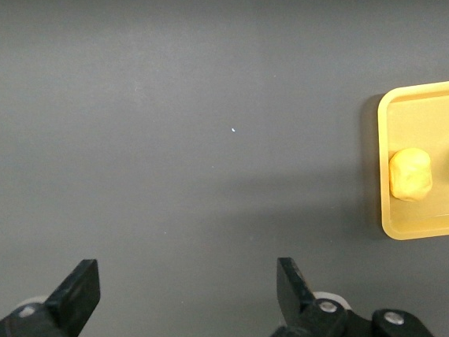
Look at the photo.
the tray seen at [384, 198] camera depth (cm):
52.3
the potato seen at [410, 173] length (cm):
8.7
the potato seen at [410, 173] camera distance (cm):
49.3
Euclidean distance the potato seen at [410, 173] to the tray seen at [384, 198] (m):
0.059
